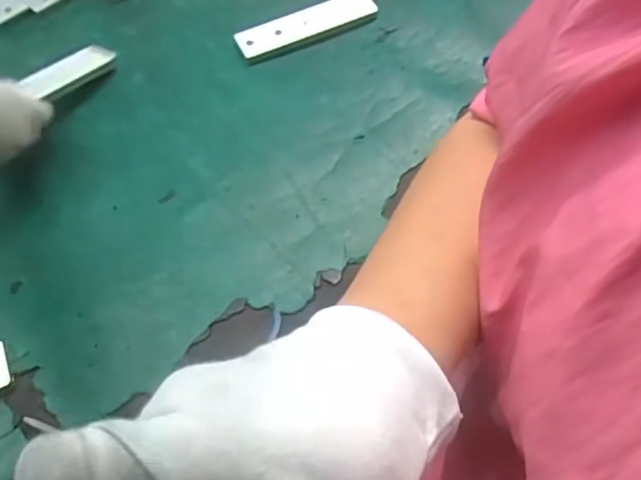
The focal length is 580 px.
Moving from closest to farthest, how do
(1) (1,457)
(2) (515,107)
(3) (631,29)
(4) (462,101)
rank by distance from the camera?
(3) (631,29)
(2) (515,107)
(1) (1,457)
(4) (462,101)

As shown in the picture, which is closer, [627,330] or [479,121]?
[627,330]

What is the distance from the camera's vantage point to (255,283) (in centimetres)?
48.2

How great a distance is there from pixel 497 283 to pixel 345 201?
320 mm

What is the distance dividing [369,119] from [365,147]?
0.035m

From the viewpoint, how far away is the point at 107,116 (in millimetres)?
556

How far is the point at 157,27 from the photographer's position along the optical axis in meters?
0.618

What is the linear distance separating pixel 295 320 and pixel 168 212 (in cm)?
15.4

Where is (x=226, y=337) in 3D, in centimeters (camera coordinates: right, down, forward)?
(-7.4, 7.7, 45.4)

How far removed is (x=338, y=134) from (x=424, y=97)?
0.098 metres

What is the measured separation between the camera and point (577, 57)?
7.33 inches

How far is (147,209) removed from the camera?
51.2cm

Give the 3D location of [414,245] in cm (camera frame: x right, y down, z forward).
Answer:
(3.9, 0.2, 24.2)

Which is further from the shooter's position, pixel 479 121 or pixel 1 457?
pixel 1 457

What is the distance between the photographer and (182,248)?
49.0 cm

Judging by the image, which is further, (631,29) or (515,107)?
(515,107)

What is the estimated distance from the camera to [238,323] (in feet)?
1.516

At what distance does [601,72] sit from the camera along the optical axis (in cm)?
17.6

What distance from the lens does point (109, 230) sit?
1.646 feet

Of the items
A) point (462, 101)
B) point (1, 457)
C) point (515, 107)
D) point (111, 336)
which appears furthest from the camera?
point (462, 101)

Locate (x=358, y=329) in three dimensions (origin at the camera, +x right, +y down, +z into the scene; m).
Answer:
(0.012, 0.029, 0.187)

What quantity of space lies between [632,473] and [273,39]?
0.550 m

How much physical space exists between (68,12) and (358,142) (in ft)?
1.147
